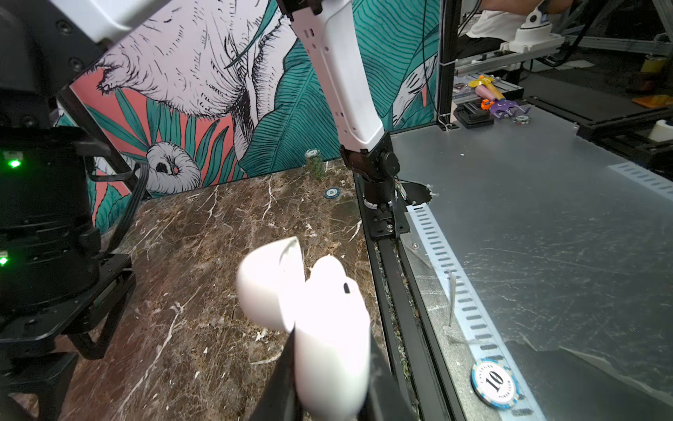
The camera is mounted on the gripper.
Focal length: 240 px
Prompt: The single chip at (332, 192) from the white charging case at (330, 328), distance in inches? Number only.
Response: 20.2

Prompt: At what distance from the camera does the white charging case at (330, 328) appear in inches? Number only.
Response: 2.3

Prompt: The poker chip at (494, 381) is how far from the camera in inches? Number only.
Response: 9.5

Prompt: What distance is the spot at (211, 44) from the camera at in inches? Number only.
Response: 23.7

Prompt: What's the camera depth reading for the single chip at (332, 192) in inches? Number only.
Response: 22.4

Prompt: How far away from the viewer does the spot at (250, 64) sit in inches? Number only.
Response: 24.8

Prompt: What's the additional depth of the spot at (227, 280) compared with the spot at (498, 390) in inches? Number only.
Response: 7.8

